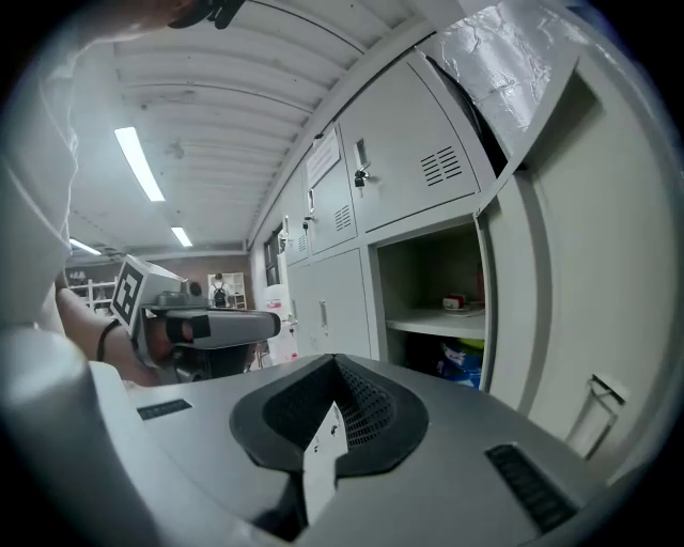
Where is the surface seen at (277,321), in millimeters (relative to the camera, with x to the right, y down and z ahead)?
(-62, 47, 147)

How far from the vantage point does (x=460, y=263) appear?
0.527 metres

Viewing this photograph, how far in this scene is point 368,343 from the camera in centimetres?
42.3

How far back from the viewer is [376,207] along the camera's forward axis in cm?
36.9

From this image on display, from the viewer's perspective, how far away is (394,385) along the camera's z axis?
6.9 cm

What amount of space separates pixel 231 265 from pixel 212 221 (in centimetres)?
154.8

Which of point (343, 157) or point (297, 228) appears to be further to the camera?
point (297, 228)

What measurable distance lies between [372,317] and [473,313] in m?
0.276

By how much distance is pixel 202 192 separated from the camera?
6.239ft

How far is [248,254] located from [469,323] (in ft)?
16.349

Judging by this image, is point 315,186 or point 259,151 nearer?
point 315,186

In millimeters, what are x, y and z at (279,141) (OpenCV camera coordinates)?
(-708, -1501, 1486)

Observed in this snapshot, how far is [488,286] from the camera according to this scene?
201 millimetres

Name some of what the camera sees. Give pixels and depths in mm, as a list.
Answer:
- blue packet [464, 364]: 367 mm

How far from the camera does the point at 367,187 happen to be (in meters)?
0.386

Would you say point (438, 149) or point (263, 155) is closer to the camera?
point (438, 149)

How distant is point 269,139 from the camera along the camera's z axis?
1422mm

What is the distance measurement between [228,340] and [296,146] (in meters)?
1.993
